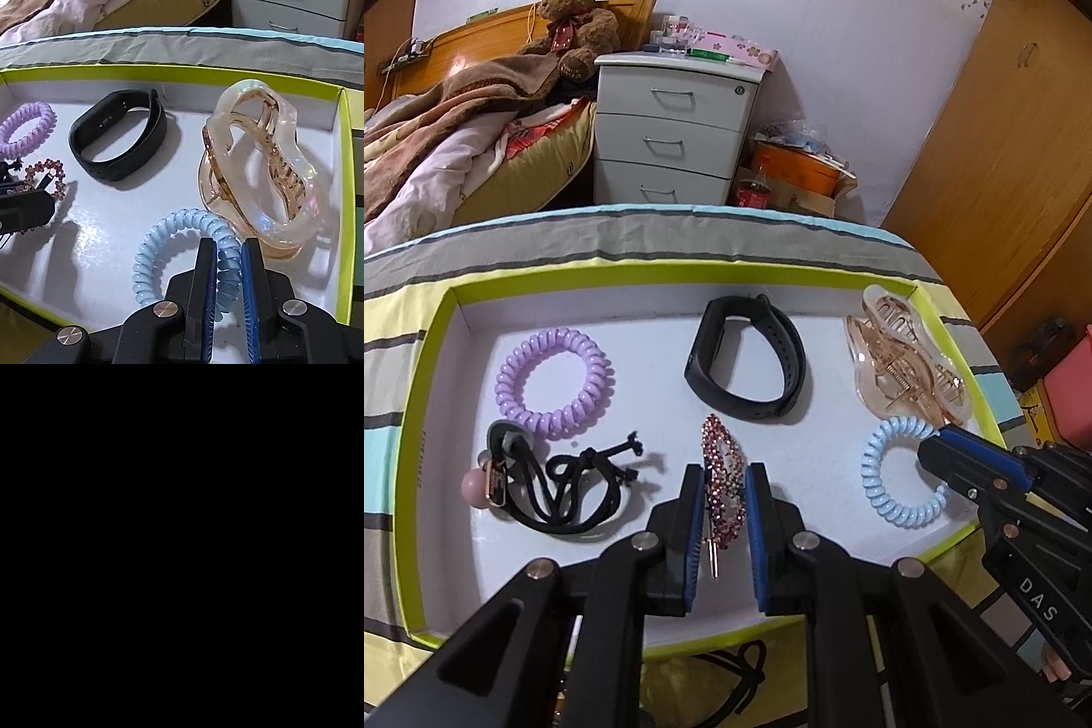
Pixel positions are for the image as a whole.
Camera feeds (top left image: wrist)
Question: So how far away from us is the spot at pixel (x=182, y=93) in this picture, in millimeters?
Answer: 195 millimeters

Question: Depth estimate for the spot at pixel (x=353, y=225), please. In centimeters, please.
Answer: 10 centimeters

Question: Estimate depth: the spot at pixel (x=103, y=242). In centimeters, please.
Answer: 16 centimeters

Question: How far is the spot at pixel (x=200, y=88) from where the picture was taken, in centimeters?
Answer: 19 centimeters

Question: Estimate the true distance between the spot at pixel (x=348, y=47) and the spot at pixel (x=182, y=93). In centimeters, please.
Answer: 16 centimeters

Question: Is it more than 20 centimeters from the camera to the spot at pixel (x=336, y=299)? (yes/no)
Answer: no

